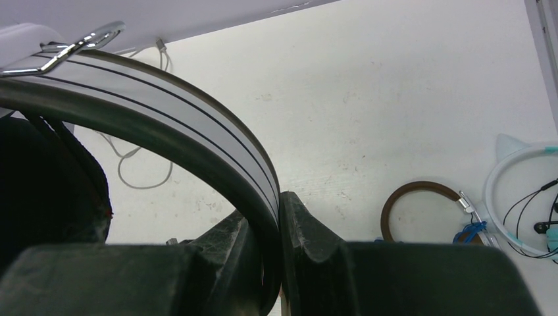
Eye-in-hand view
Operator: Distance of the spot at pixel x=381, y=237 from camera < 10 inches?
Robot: No
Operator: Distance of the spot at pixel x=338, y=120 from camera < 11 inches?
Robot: No
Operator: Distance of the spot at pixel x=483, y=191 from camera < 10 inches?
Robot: No
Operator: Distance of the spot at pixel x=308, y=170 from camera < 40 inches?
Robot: Yes
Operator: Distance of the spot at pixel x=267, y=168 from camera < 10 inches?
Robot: Yes
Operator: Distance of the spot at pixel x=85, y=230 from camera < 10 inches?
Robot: Yes
